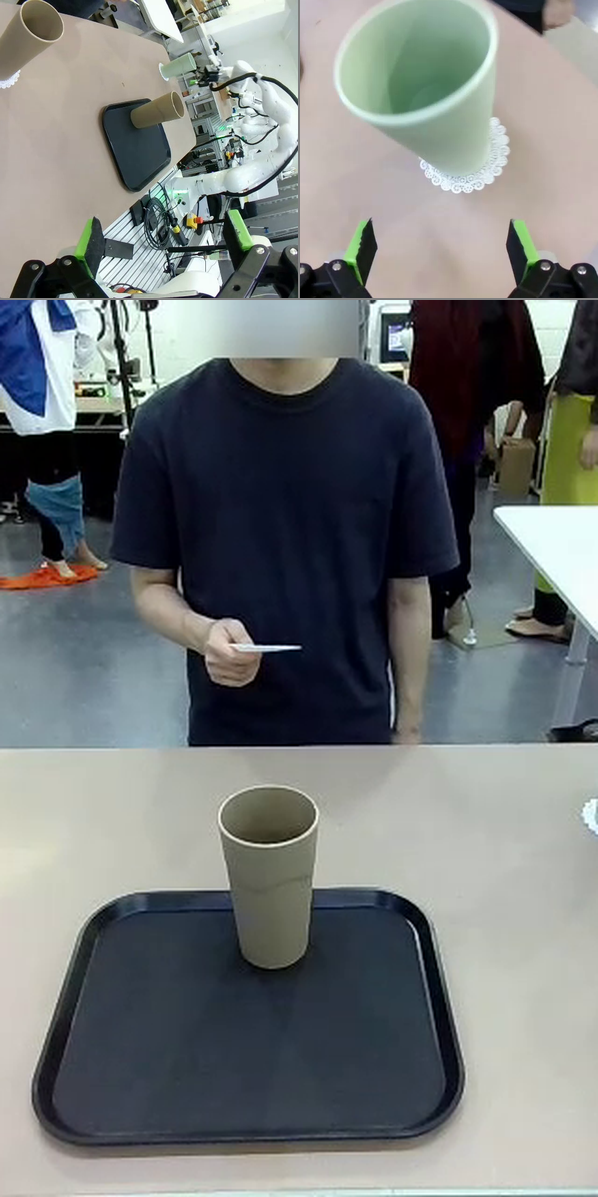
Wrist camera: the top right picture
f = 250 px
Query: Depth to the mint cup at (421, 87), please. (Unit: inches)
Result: 8.0
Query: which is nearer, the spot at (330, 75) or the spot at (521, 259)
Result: spot at (521, 259)
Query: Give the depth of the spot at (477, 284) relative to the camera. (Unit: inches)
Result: 8.7
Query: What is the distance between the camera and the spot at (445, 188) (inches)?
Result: 10.1
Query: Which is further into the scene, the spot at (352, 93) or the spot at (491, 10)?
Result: spot at (491, 10)
